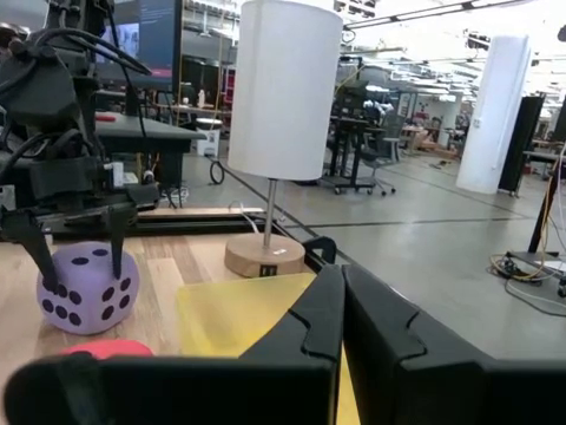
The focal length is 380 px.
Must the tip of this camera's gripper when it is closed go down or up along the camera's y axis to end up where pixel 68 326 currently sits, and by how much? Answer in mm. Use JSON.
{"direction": "down", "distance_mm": 109}

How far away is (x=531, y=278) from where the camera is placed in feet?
9.531

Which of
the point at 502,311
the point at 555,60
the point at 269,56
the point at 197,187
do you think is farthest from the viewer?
the point at 555,60

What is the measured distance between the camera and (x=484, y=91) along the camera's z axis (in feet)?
16.104

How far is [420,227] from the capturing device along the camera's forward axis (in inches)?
155.35

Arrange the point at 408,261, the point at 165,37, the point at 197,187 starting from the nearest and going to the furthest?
the point at 165,37, the point at 408,261, the point at 197,187

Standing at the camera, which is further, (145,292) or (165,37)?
(165,37)

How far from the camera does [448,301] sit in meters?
2.465

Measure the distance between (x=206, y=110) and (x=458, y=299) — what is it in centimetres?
365.6

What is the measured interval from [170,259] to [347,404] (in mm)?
401

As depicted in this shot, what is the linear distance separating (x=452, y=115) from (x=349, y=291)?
21.606 ft

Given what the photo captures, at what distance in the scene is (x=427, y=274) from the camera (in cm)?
284.3

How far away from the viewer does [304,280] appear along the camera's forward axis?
0.503 metres

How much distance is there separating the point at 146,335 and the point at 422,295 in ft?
7.702

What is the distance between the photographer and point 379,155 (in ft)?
17.366

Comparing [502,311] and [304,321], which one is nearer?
[304,321]

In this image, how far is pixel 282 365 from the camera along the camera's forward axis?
3.5 centimetres

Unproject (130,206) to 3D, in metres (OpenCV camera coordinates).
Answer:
(-0.173, -0.007, 0.448)

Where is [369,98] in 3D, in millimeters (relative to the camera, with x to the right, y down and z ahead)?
(1230, -1609, 5381)

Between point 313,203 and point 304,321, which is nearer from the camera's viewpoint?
point 304,321

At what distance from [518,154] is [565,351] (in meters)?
3.866

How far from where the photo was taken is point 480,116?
4989mm

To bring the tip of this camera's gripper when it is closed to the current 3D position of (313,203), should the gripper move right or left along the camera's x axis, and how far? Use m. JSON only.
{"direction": "right", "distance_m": 0.331}

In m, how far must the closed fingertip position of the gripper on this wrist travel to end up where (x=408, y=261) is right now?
3.110

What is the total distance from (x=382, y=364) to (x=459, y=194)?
5.938 meters

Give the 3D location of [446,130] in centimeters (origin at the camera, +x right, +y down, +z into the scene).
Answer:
(257.1, -128.9, 590.1)

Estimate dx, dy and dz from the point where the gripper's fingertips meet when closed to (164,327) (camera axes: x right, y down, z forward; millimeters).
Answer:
(-162, 123, 373)
